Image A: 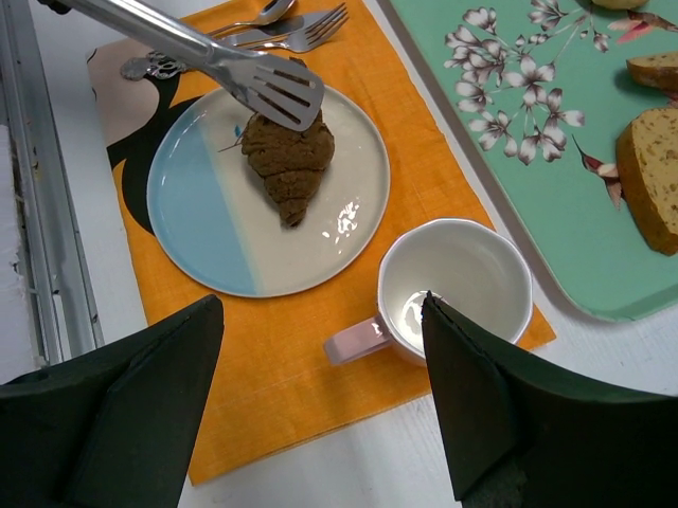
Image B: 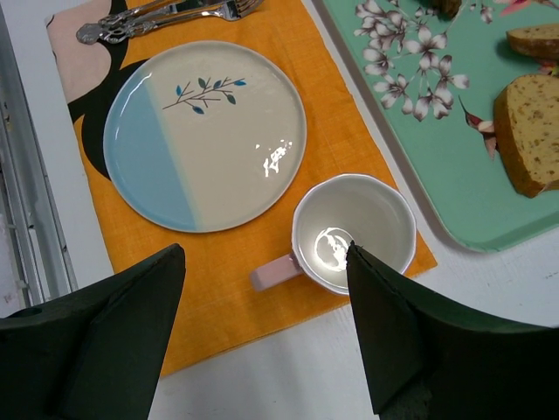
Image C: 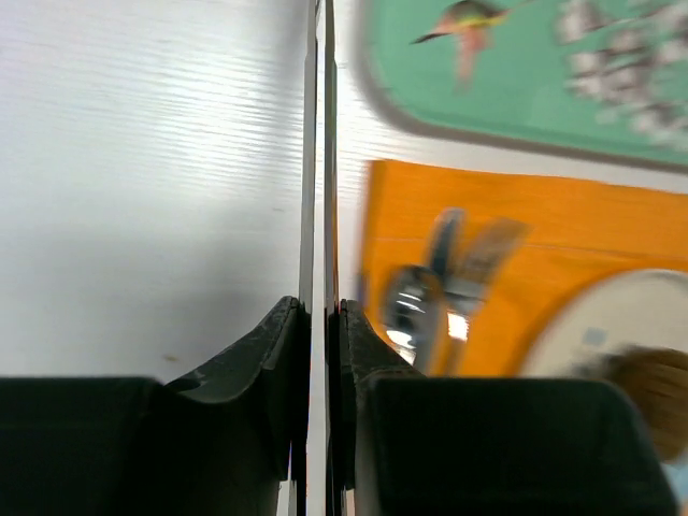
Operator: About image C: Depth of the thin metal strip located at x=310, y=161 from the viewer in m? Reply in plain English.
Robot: The depth is 0.227 m.
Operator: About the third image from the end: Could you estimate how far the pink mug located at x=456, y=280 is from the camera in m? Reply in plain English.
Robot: Its depth is about 0.273 m.
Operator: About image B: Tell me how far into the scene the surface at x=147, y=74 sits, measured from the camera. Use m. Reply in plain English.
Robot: Roughly 0.368 m from the viewpoint.
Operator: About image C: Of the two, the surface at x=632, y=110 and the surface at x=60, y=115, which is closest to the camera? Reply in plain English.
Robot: The nearer one is the surface at x=60, y=115.
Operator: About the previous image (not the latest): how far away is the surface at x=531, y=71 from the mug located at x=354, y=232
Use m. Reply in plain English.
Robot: Around 0.274 m, point to point.
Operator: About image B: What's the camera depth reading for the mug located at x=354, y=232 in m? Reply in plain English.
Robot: Somewhere near 0.297 m.
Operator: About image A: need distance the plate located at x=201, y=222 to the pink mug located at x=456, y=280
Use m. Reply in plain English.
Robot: Around 0.214 m.
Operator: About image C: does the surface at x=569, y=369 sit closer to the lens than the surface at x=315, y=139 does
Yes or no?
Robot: no
